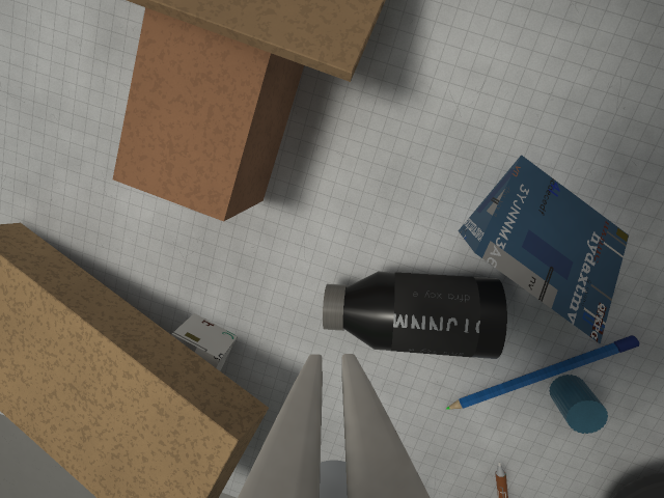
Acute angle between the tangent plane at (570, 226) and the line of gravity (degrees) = 48
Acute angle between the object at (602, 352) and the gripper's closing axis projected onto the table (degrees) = 27
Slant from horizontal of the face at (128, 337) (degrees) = 90
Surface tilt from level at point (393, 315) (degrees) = 17
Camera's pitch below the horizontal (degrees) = 73
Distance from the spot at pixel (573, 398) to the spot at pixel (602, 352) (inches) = 1.5
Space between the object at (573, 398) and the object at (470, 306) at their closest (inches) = 2.4
